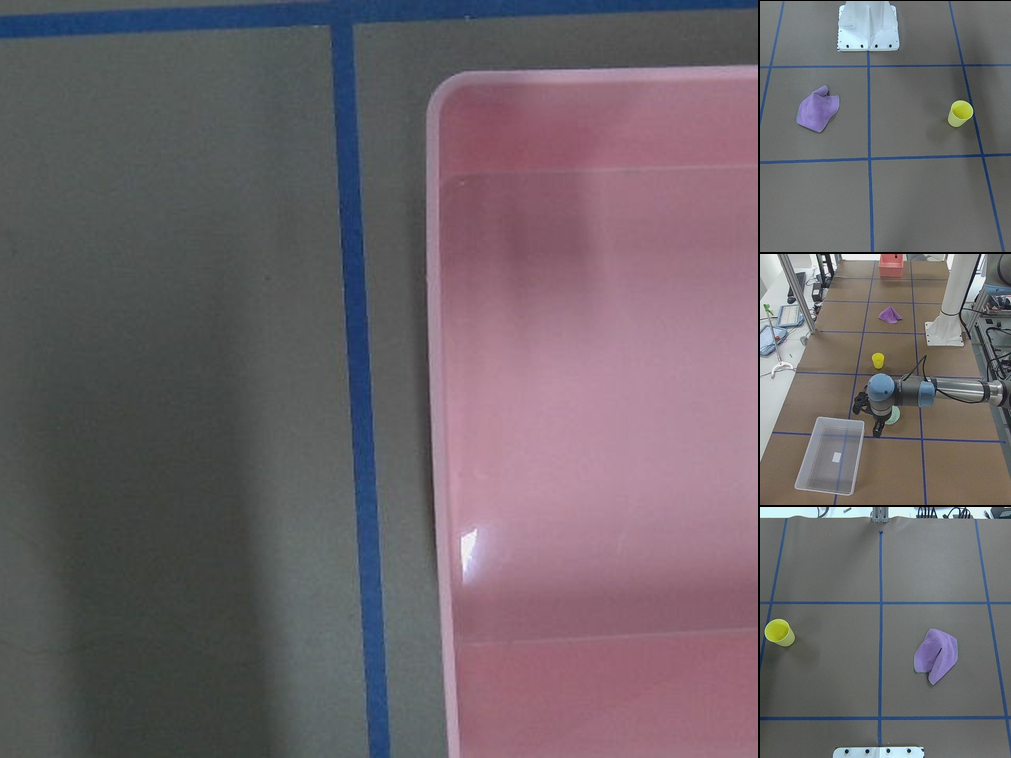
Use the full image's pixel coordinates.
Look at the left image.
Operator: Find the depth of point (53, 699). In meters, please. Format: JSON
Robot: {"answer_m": 0.351}
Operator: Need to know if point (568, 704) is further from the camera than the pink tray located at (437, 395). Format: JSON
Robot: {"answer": true}
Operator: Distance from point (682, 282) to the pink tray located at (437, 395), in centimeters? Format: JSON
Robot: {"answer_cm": 16.0}
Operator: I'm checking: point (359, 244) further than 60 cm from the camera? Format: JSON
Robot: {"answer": false}
